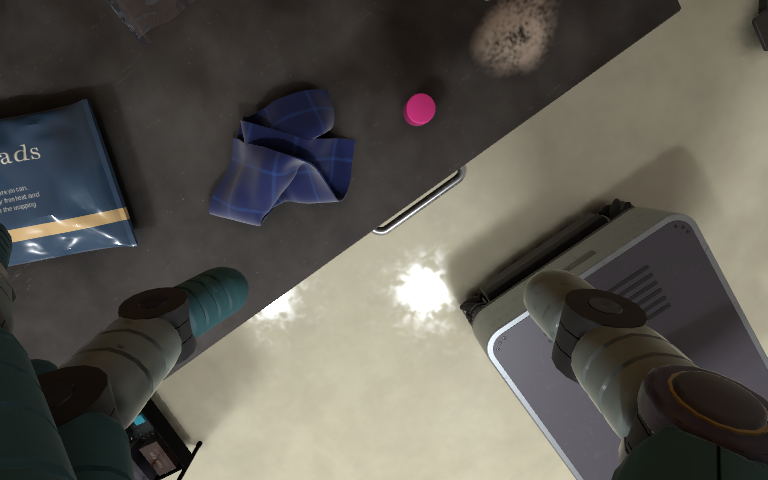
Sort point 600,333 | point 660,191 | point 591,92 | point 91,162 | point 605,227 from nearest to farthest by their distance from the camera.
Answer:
point 600,333 → point 91,162 → point 605,227 → point 591,92 → point 660,191

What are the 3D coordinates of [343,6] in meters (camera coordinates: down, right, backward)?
(-0.196, -0.034, -0.324)

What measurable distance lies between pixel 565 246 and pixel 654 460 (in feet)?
3.237

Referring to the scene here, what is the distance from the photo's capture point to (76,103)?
0.308 metres

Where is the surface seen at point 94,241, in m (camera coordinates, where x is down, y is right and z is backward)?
(0.001, -0.242, -0.323)

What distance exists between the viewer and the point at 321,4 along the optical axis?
0.323m

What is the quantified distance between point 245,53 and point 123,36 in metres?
0.099

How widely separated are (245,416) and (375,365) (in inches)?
16.92

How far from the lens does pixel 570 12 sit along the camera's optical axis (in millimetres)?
334

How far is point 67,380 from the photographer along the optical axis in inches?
4.65

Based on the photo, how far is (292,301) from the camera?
1.112 metres

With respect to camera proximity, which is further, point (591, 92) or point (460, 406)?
point (460, 406)

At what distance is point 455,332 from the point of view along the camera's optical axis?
115.9 centimetres

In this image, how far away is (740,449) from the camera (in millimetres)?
98

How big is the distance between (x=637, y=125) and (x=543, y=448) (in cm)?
103.0

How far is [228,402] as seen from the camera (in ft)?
3.838

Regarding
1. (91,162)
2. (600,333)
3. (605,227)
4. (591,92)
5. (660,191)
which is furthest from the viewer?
(660,191)

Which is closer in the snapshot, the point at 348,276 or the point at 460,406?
the point at 348,276

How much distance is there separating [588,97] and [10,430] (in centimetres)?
121.5

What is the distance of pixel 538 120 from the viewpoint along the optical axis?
3.406ft

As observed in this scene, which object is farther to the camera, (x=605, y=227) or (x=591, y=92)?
(x=591, y=92)

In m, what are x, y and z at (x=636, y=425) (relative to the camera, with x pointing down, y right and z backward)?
(0.058, 0.079, -0.121)

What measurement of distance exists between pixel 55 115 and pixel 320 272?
2.698 ft
